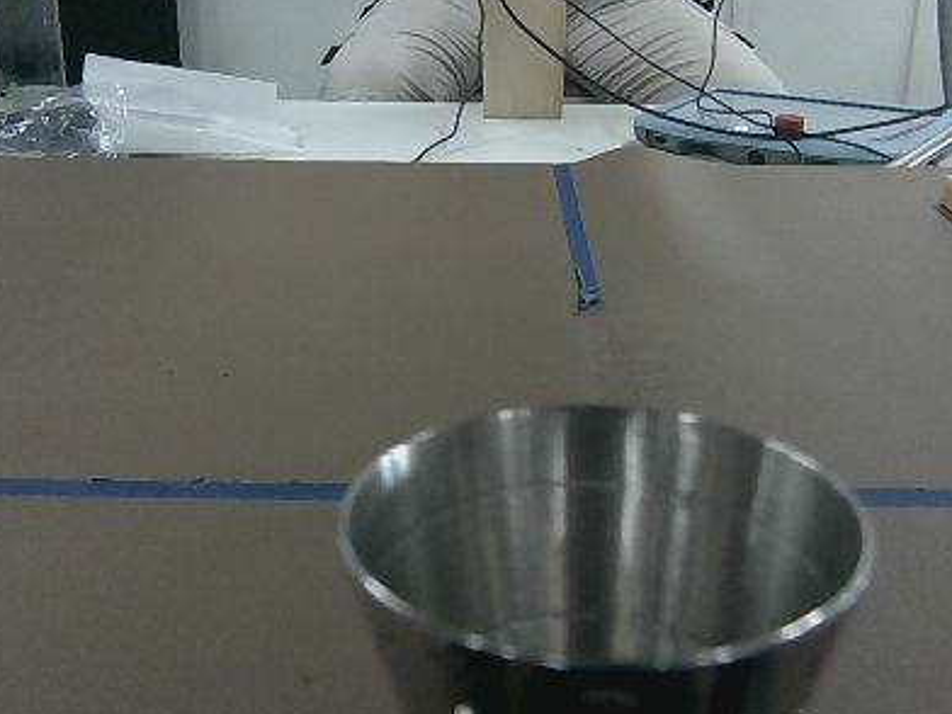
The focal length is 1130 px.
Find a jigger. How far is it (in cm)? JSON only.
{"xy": [610, 588], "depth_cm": 23.3}
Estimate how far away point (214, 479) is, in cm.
35.7
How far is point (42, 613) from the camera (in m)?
0.29
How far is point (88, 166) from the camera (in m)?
0.70
